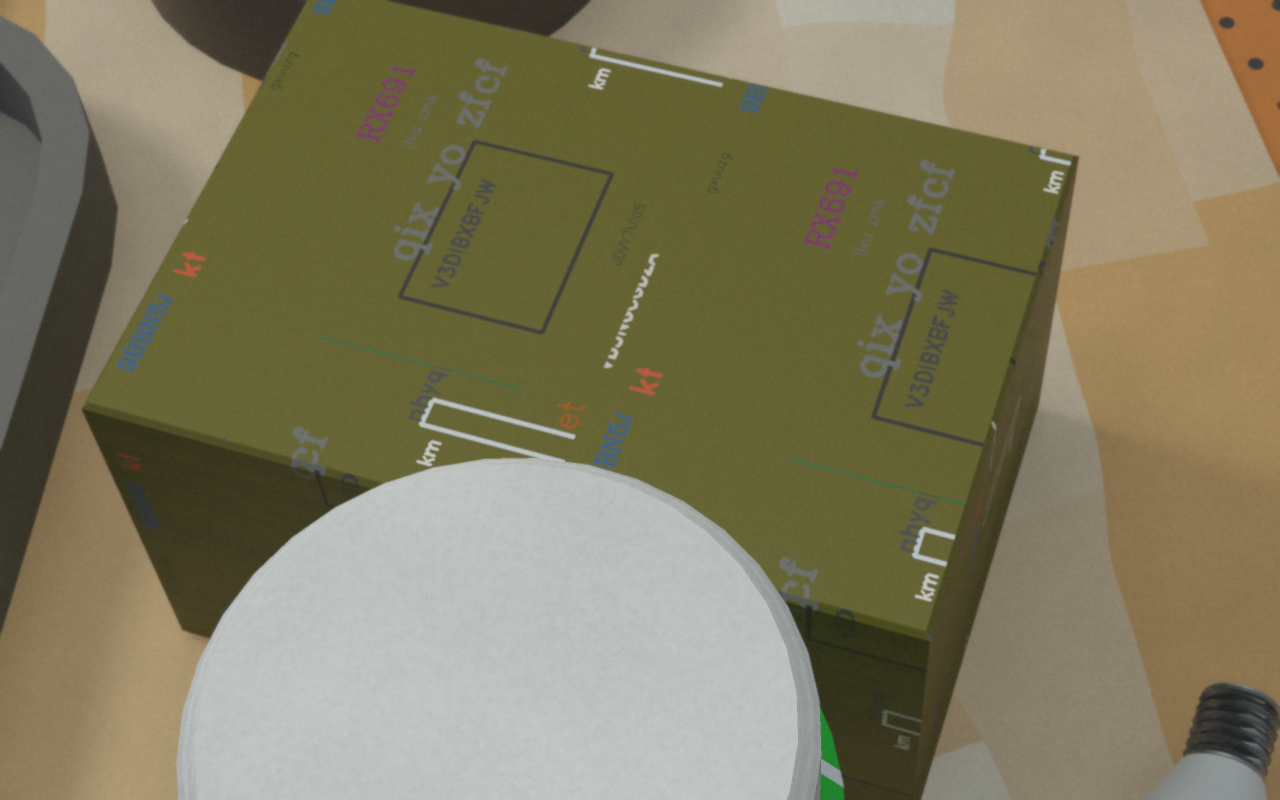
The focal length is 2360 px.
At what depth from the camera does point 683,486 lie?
0.299 meters

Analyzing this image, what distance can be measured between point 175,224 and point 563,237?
11.2cm

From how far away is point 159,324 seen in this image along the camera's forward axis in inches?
12.50

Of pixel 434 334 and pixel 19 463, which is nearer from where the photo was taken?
pixel 434 334

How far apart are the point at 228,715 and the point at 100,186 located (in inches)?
8.33

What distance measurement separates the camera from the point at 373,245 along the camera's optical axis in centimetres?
32.3

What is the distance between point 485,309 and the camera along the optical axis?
0.316 m

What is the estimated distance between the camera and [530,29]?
42.3 cm

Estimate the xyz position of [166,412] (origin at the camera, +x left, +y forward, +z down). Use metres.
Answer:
(0.062, 0.310, 0.002)

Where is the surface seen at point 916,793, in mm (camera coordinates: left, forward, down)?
(-39, 329, 55)

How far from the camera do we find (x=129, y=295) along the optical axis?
40.1 centimetres

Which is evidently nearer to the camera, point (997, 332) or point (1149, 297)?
point (997, 332)

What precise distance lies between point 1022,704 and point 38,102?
191 millimetres

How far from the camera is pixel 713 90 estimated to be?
0.335m

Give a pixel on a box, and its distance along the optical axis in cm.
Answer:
(605, 330), 31.3 cm

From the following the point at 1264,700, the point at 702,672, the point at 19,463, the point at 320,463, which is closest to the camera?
the point at 702,672

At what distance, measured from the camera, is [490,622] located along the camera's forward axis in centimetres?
21.0

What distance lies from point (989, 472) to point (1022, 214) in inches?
1.43
